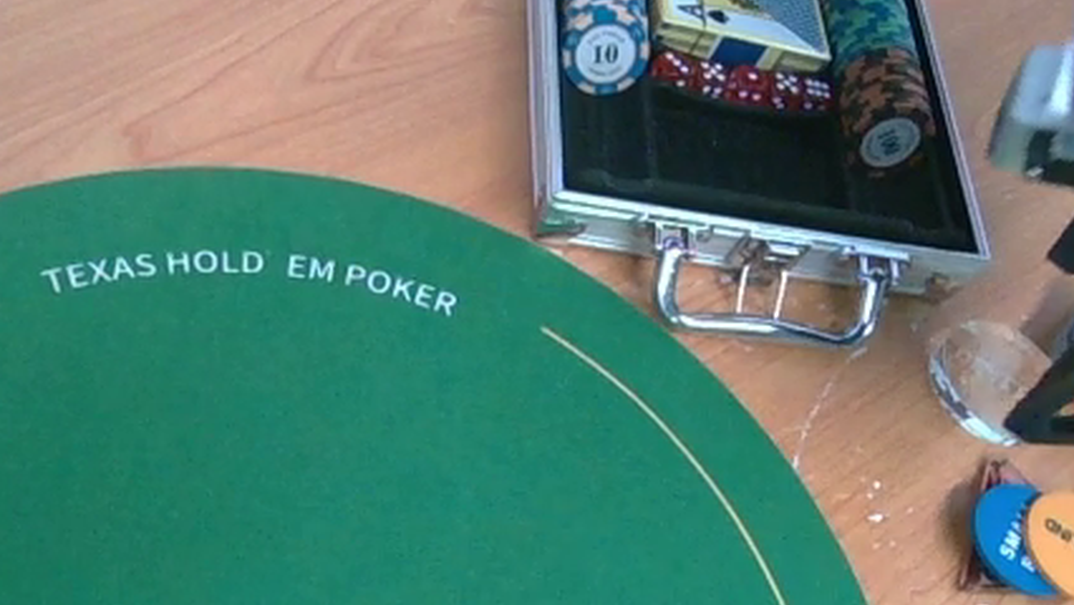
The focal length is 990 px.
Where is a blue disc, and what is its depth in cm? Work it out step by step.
Pixel: (1002, 512)
Edge pixels: (1000, 485), (1019, 591)
Size in pixels = sqrt((1019 - 1000)**2 + (591 - 485)**2) = 108 px
True size ~ 4.5 cm
Depth = focal length * true size / size in pixels = 990 * 4.5 / 108 = 41.2 cm
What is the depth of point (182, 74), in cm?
44.3
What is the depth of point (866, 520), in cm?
40.7
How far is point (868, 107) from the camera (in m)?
0.464
